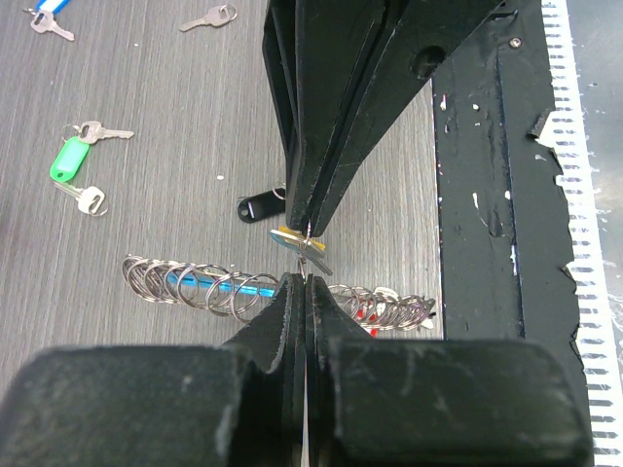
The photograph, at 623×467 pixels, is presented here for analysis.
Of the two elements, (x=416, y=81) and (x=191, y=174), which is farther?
(x=191, y=174)

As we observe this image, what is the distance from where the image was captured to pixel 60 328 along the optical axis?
31.9 cm

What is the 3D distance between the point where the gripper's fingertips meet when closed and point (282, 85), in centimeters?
7.8

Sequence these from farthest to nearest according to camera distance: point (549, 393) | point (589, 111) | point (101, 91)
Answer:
point (101, 91), point (589, 111), point (549, 393)

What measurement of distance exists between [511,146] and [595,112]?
0.08m

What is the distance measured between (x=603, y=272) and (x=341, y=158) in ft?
0.95

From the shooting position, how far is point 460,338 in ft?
0.98

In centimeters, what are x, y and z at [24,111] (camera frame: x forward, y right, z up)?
(37.0, -28.2, 12.2)

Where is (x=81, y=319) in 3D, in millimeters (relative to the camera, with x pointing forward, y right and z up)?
(320, -195, -71)

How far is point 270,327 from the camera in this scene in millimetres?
90

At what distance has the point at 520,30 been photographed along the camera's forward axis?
13.99 inches

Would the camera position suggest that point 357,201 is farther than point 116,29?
No

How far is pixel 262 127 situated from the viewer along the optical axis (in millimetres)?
350

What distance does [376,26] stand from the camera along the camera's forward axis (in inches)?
3.62

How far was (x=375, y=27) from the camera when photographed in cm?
9.2

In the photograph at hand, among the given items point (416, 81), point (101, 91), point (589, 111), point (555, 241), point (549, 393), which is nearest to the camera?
point (549, 393)

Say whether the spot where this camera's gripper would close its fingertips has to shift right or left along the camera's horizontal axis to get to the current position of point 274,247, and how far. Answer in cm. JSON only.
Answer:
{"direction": "left", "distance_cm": 2.8}

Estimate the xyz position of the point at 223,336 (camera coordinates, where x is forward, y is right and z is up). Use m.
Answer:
(0.309, -0.072, -0.081)

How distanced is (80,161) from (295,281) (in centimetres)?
31.3

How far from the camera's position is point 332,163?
0.13m

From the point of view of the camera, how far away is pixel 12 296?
1.076 feet

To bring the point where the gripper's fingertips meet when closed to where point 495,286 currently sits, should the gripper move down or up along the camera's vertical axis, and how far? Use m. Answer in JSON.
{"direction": "down", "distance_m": 0.023}

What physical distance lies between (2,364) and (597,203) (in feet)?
1.68

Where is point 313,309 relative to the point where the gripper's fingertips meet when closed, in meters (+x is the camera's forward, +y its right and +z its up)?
(-0.046, 0.004, -0.002)

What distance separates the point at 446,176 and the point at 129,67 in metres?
0.32

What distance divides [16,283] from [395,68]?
1.225 ft

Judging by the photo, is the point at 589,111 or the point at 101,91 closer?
the point at 589,111
